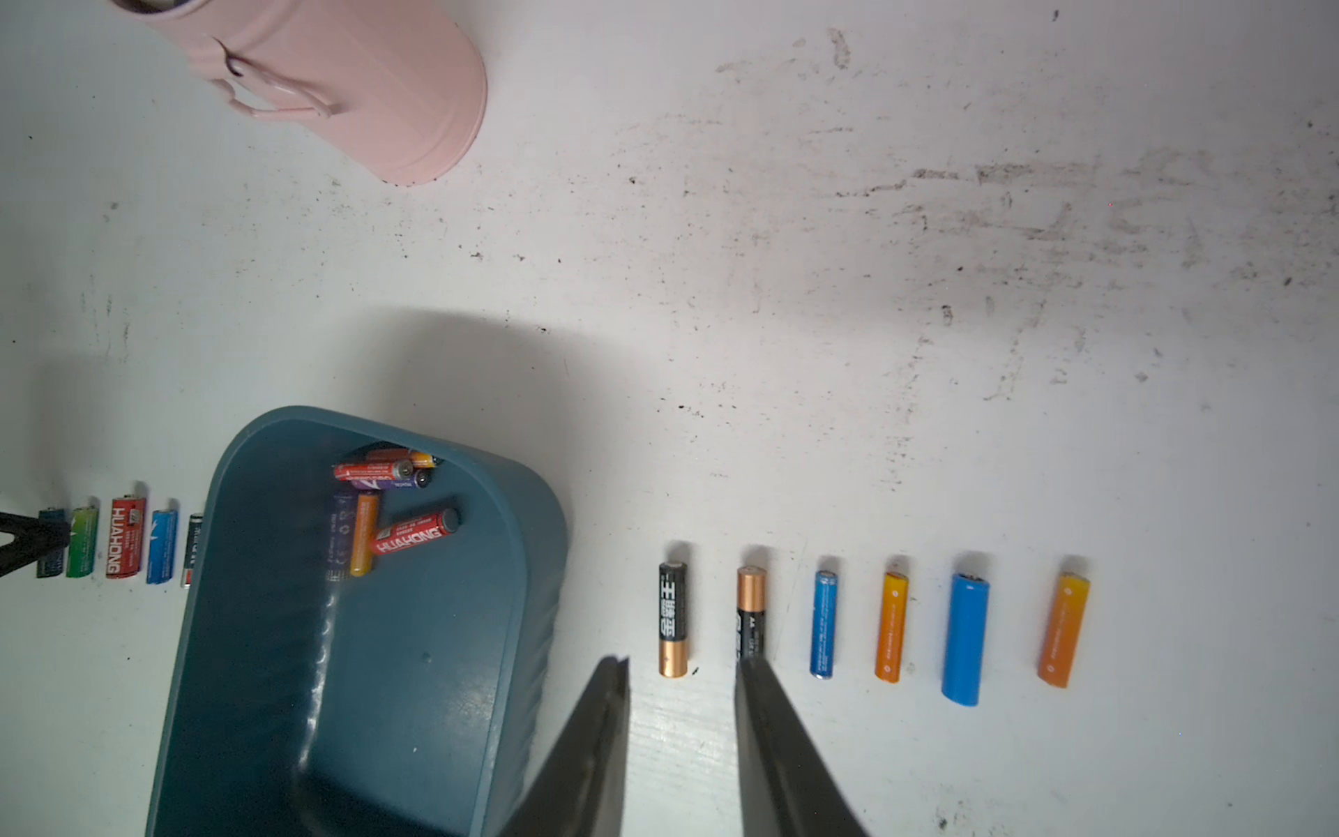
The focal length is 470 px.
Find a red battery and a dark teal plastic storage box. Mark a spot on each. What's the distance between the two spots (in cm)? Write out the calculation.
Red battery: at (429, 527), depth: about 24.7 cm
Dark teal plastic storage box: at (356, 699), depth: about 26.7 cm
Difference in the image plane: about 11.0 cm
Depth difference = 26.7 - 24.7 = 2.0 cm
Distance = sqrt(difference in the image plane^2 + depth difference^2) = sqrt(11.0^2 + 2.0^2) = 11.2 cm
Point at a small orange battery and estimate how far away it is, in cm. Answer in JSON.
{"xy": [369, 498], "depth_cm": 26.2}
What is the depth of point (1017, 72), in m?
0.21
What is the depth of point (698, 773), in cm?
23.0
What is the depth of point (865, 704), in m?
0.22
